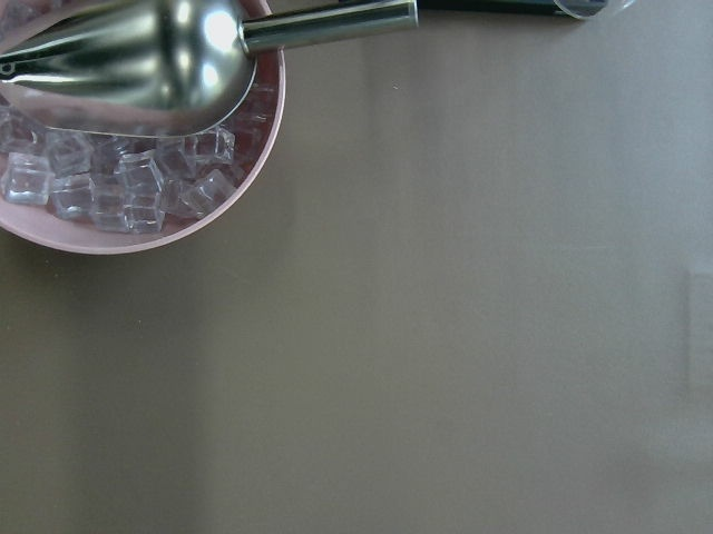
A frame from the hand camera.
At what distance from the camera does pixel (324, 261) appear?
15.5 inches.
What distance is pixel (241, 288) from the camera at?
15.2 inches.
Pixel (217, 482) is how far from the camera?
15.0 inches.
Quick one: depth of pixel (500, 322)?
16.0 inches.
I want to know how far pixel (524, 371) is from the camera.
16.1 inches.
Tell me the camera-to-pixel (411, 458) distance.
15.6 inches.
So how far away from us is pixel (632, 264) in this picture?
16.5 inches.
